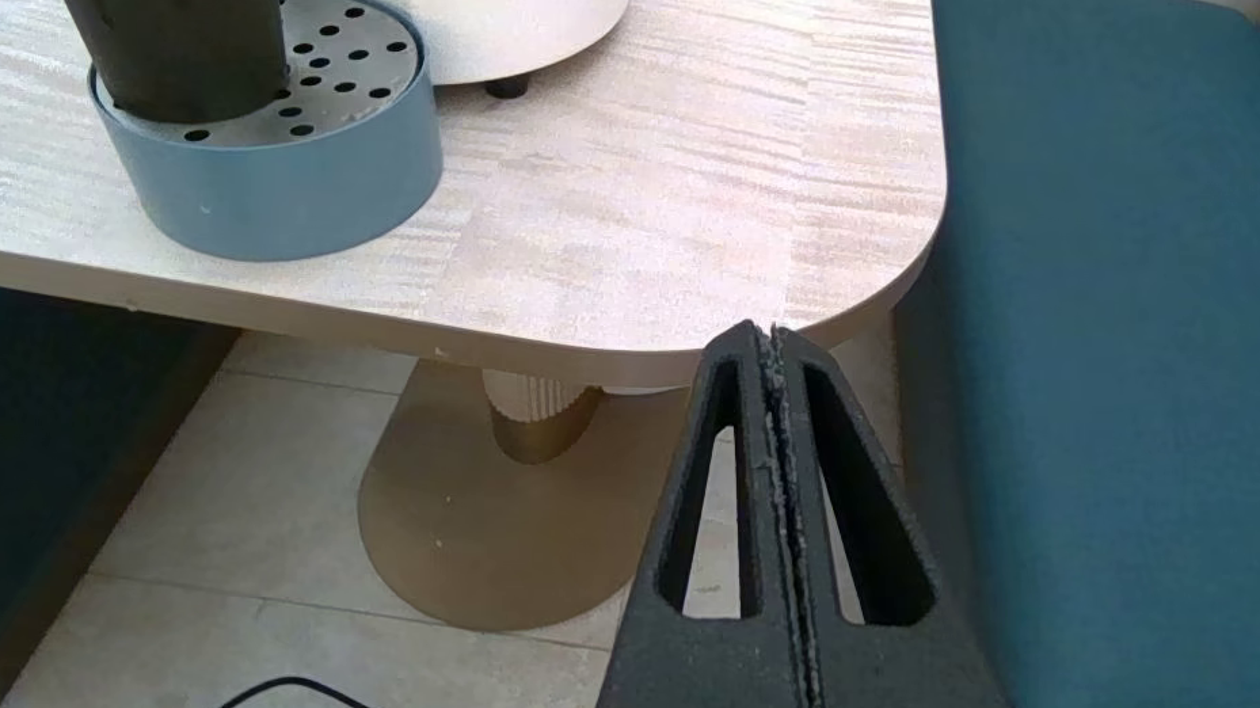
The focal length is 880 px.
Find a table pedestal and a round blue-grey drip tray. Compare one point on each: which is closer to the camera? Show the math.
Table pedestal: at (501, 537), depth ≈ 109.4 cm
Round blue-grey drip tray: at (284, 182), depth ≈ 30.5 cm
Depths: 30.5 < 109.4
Answer: round blue-grey drip tray
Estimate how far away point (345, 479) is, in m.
1.133
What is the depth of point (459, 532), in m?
1.095
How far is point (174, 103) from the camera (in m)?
0.300
